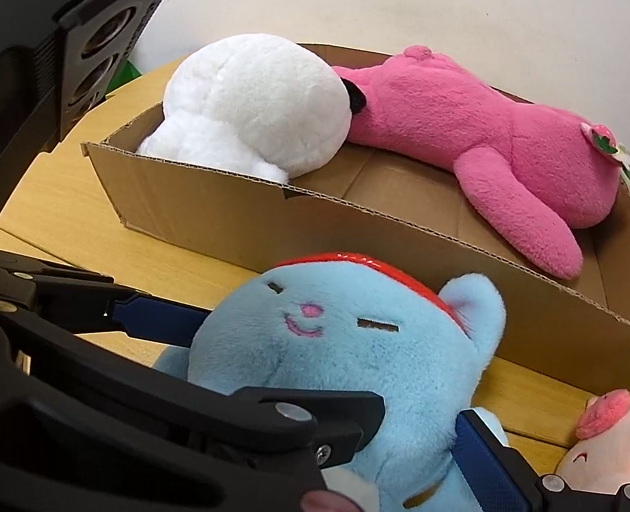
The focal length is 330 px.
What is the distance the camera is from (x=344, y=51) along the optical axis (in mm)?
391

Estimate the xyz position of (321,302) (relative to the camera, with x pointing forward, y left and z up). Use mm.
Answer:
(107, -2, -15)

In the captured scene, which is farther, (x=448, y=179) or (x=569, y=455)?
(x=448, y=179)

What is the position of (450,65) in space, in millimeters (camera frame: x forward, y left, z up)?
(266, -129, 192)

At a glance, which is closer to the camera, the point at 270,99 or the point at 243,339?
the point at 243,339

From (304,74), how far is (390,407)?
0.221 metres

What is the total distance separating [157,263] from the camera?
232 millimetres

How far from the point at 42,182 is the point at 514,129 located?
1.822ft

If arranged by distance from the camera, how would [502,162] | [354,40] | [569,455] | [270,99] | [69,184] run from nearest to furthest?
[569,455] → [270,99] → [502,162] → [69,184] → [354,40]

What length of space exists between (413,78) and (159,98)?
1.461ft

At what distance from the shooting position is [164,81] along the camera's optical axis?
0.579 m

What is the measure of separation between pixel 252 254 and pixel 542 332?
0.182m

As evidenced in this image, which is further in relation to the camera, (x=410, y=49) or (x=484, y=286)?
(x=410, y=49)

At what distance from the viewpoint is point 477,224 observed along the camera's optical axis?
0.862 ft

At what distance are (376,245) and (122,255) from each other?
7.95 inches

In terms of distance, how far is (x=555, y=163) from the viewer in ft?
0.719

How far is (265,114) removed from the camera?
8.35 inches

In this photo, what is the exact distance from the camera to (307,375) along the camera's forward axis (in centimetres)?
9.2

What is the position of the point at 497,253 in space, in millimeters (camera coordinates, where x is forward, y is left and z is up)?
(242, -148, 8)

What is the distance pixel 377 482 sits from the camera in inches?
3.33

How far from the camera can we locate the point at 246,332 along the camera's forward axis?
100mm

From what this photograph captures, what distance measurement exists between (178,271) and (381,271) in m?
0.162

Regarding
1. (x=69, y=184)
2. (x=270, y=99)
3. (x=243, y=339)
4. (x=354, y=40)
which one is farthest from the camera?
(x=354, y=40)
